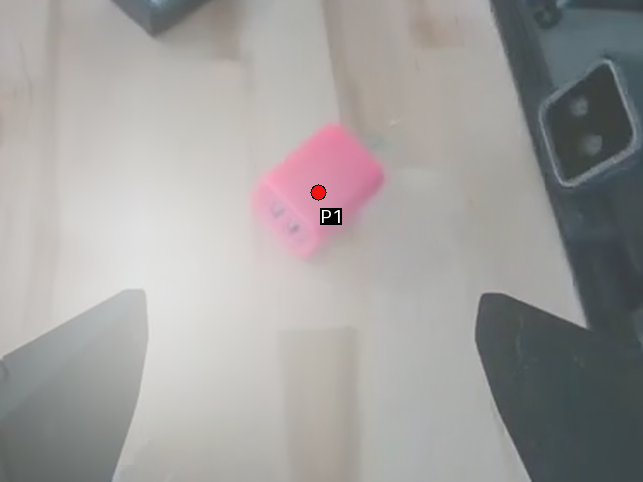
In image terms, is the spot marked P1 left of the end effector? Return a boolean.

False

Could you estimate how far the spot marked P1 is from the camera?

0.203 metres.

